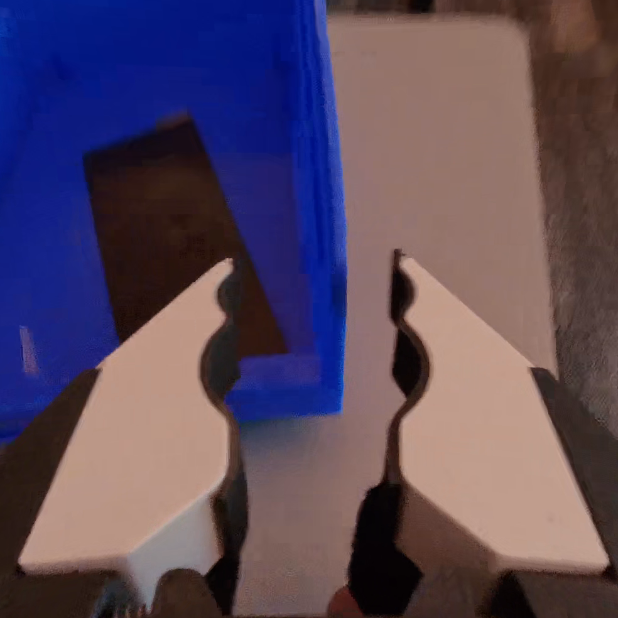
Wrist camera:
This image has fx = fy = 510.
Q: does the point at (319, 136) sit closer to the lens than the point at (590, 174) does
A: Yes
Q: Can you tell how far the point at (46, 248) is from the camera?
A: About 28.7 cm
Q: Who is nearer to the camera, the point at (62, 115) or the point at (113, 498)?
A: The point at (113, 498)
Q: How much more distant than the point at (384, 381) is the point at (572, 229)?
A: About 92.1 cm
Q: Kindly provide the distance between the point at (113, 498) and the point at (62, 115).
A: About 35.3 cm
